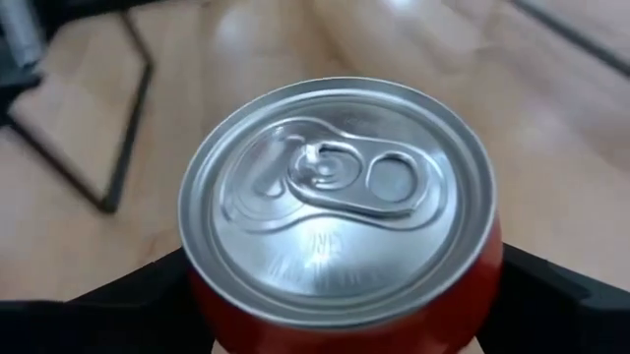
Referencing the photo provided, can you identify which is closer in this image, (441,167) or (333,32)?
(441,167)

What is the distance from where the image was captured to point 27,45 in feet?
1.254

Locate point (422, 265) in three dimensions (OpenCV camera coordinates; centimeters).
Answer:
(2.1, 1.6, 6.0)

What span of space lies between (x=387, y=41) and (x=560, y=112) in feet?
0.553

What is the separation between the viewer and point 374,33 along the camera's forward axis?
1.114 feet

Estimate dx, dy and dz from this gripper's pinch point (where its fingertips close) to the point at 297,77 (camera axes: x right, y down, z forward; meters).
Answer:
(-0.024, -0.115, 0.194)

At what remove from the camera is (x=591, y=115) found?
8.89 inches

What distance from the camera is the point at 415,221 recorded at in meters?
0.064

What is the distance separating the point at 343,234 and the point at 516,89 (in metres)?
0.260

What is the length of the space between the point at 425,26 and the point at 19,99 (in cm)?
44.6

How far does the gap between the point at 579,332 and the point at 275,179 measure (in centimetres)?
6.5

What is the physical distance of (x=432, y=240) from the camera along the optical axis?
2.46 inches

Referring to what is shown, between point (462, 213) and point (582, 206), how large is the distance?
0.172 m

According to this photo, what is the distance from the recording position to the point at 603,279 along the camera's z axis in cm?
15.6

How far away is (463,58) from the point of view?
291mm

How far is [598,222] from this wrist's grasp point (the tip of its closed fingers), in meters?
0.162

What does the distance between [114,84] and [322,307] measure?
1.227 feet

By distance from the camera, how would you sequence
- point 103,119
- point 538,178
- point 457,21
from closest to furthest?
point 538,178 → point 103,119 → point 457,21

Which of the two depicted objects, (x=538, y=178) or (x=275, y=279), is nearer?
(x=275, y=279)

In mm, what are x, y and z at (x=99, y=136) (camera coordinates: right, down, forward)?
(-188, -37, 281)

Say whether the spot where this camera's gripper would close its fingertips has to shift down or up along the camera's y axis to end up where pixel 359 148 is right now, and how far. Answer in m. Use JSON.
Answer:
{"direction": "up", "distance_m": 0.025}

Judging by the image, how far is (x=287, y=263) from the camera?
0.206 ft

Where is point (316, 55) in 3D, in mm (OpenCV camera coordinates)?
(5, -125, 325)

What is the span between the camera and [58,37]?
444 mm

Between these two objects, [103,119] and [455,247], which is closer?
[455,247]

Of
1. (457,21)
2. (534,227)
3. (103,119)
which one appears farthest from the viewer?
(457,21)

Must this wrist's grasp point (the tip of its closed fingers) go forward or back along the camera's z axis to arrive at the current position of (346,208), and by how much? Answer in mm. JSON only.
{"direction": "back", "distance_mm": 42}
